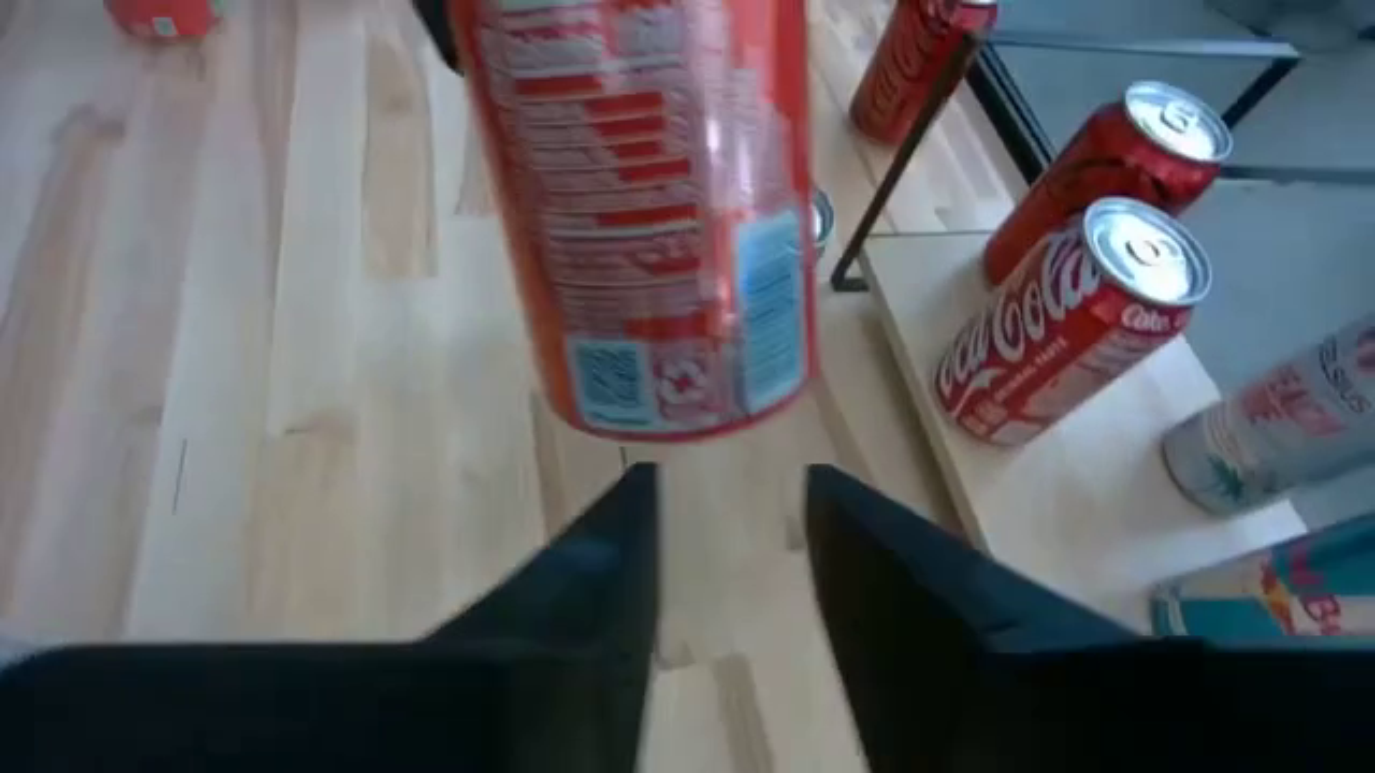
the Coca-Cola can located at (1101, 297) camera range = 27 centimeters
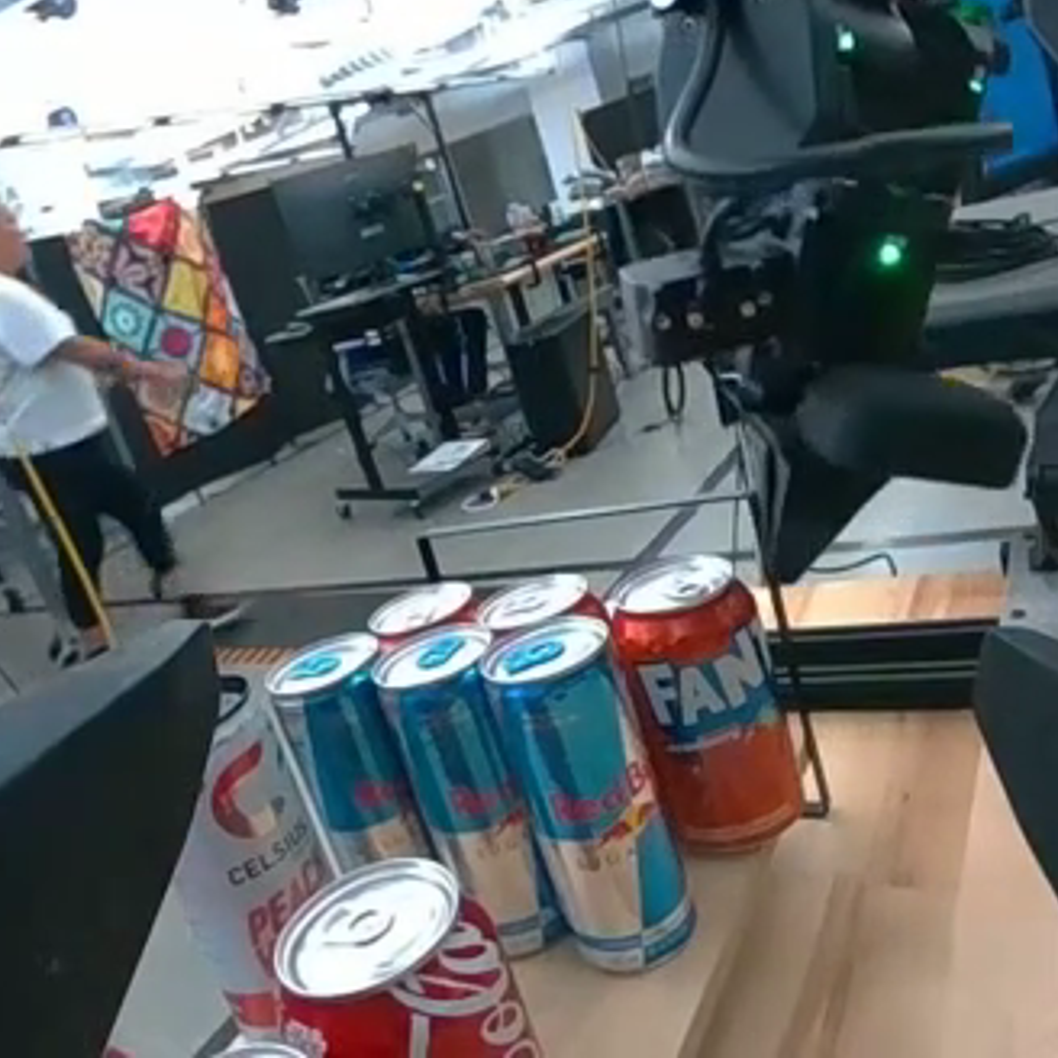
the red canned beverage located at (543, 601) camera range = 47 centimeters
